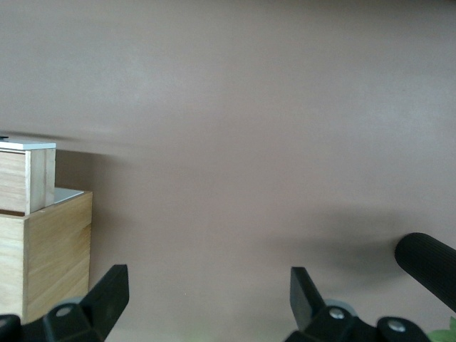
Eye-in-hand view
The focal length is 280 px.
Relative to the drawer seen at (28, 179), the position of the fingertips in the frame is lower.
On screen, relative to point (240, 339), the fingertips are higher.
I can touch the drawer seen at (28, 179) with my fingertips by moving 0.316 metres left, 0.015 metres up and 0.290 metres forward.
